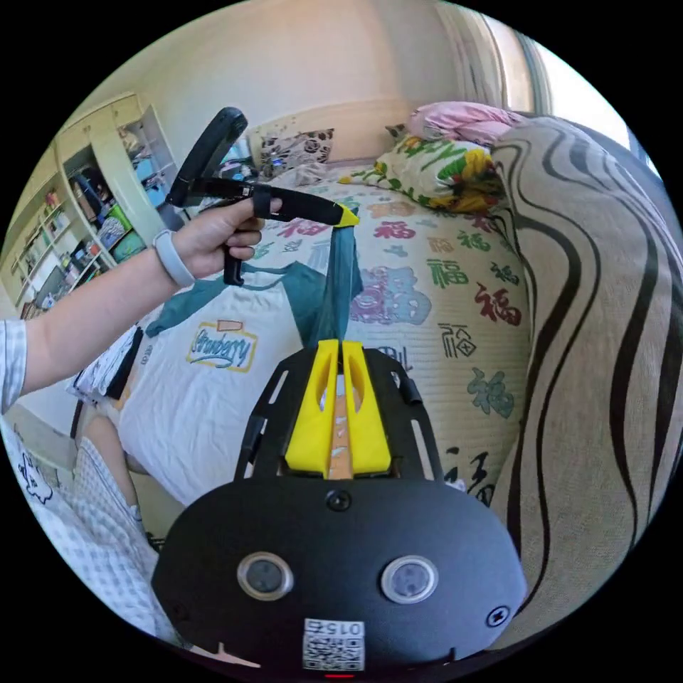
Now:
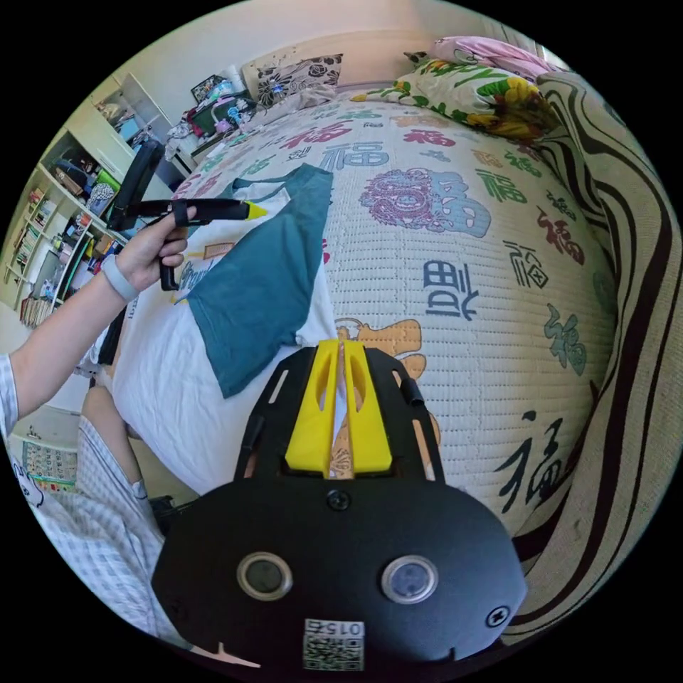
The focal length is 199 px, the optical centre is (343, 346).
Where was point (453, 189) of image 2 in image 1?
[404, 285]
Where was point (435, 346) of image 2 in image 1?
hidden
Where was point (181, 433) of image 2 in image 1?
[192, 463]
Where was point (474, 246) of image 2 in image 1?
[413, 332]
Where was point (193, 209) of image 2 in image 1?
moved
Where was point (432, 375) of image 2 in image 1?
hidden
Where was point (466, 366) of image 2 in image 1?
hidden
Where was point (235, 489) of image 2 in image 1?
on the gripper
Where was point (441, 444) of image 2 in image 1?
hidden
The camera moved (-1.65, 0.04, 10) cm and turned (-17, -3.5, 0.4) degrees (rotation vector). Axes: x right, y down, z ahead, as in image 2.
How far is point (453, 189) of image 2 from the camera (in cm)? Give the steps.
Same point in image 1: (404, 285)
Lens distortion: too large to triangulate
Estimated depth ≈ 19.9 cm
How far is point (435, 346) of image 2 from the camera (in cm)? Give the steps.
Same point in image 1: hidden, so can't triangulate
Estimated depth ≈ 15.7 cm
